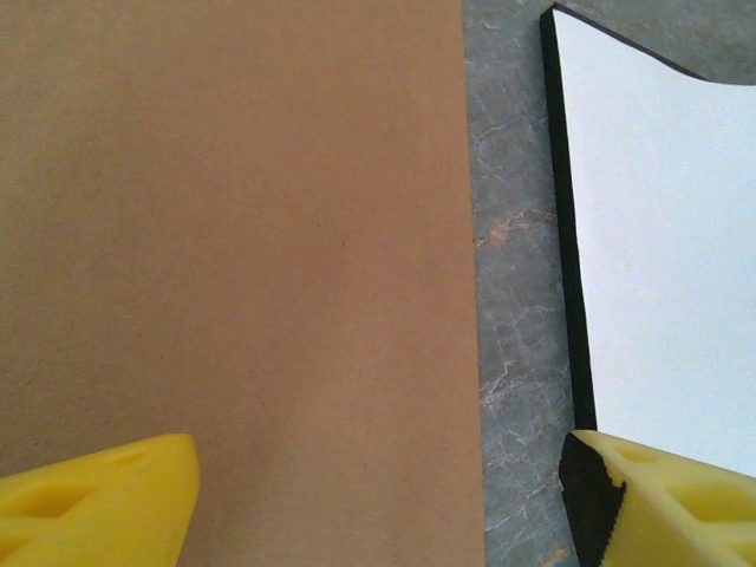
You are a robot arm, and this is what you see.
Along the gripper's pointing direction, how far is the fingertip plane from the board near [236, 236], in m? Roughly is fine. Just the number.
0.11
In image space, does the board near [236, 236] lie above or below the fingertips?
above
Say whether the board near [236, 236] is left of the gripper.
yes
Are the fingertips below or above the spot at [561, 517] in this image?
above
